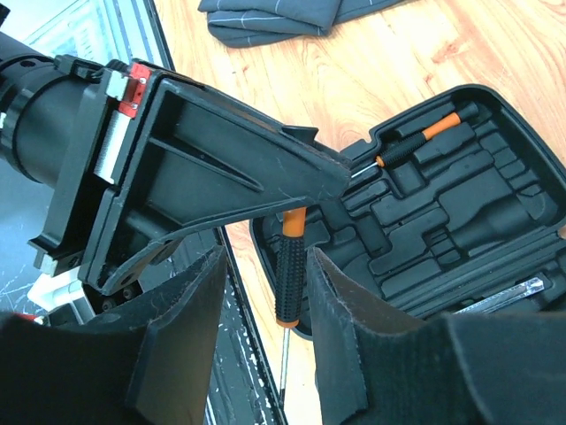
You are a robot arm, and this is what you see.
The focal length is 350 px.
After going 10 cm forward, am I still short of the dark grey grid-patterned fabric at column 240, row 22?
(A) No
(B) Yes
(B)

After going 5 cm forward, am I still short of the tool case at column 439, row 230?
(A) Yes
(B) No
(A)

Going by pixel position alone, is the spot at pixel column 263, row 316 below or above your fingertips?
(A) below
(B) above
(A)

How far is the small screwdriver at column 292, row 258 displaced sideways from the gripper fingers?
right: 1.2 cm

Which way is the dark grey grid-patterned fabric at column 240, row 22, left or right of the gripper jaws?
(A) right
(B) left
(B)

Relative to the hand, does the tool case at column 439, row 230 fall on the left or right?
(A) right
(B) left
(A)

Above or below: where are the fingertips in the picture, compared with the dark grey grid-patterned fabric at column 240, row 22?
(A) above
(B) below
(B)

